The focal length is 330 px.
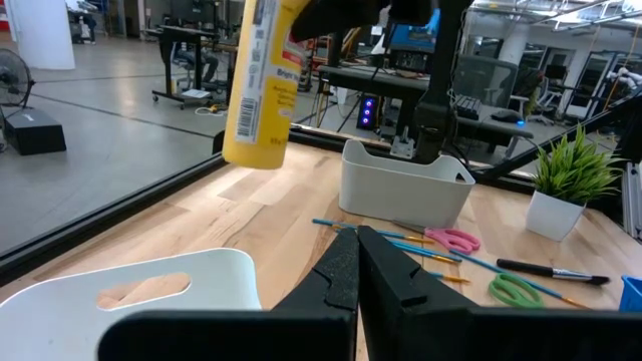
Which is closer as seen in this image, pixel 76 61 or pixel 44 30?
pixel 44 30

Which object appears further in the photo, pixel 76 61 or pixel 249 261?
pixel 76 61

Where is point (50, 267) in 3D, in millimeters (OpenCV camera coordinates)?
(-260, 79, 306)

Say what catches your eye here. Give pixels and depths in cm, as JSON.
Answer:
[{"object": "bottle", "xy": [263, 80], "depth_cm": 22.9}]

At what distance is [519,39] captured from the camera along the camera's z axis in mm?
3979

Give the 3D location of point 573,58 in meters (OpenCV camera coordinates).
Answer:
(3.025, -1.522, 3.897)

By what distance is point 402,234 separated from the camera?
1.525 feet

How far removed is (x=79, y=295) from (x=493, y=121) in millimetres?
1231

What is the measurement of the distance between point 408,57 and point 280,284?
4.035ft

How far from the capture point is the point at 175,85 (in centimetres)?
463.4

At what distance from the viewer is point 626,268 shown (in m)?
0.467

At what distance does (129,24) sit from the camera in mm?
5250

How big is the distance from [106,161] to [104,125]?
997 mm

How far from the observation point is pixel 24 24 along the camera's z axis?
14.057 feet

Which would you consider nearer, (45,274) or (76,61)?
(45,274)

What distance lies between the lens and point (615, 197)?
0.639 m

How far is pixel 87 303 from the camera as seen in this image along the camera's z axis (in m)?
0.214

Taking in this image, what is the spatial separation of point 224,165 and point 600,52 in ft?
16.006
